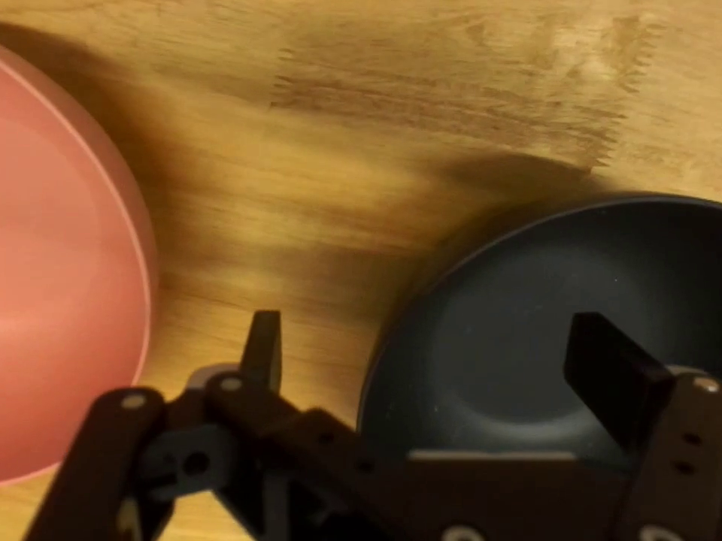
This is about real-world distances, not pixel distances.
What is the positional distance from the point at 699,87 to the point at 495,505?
202 millimetres

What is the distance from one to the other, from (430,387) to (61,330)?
0.556ft

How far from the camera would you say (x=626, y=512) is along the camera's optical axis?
76 millimetres

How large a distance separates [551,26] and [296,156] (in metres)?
0.106

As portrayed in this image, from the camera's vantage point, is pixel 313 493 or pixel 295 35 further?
pixel 295 35

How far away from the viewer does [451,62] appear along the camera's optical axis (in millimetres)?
212

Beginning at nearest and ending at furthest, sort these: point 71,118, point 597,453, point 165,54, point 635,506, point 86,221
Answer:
1. point 635,506
2. point 71,118
3. point 165,54
4. point 86,221
5. point 597,453

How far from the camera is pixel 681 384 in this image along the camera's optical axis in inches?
4.83

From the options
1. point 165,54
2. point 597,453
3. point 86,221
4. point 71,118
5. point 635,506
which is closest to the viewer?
point 635,506

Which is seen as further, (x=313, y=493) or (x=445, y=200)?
(x=445, y=200)

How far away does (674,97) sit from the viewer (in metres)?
0.221

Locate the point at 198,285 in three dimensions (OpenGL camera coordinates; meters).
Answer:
(-0.072, -0.007, -0.242)

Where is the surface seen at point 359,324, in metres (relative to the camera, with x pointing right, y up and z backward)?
(-0.001, -0.025, -0.253)

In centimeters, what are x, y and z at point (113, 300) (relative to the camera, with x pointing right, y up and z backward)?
(-10.7, -1.3, -23.0)

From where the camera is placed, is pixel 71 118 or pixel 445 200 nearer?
pixel 71 118

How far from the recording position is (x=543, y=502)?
3.45 inches

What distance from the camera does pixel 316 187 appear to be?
0.227 m

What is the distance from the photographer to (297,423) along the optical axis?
0.309 feet

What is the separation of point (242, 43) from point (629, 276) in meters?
0.182

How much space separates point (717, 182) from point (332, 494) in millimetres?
226

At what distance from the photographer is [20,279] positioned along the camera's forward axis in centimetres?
23.7

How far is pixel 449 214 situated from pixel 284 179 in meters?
0.070

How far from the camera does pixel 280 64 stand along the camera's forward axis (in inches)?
8.19
